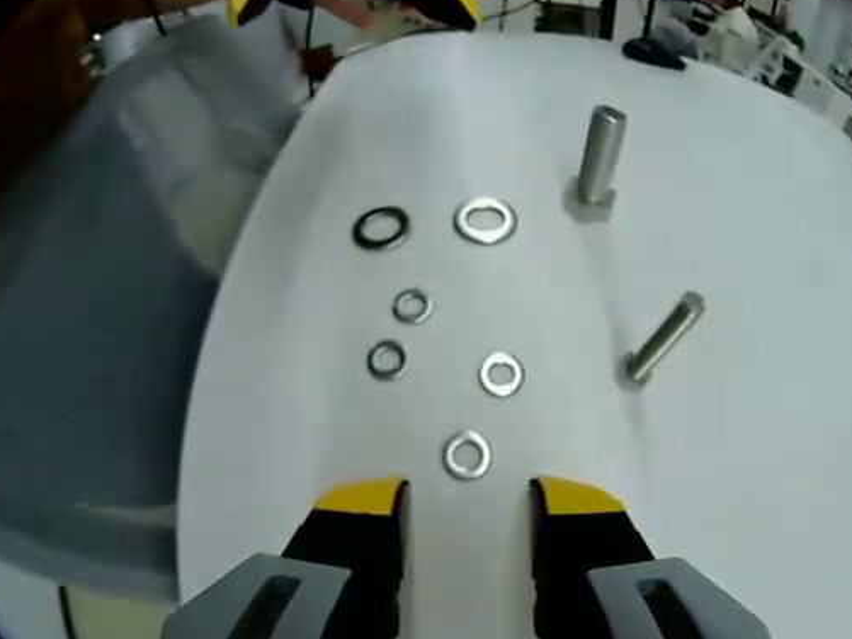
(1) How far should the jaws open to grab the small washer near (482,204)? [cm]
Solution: 3.4 cm
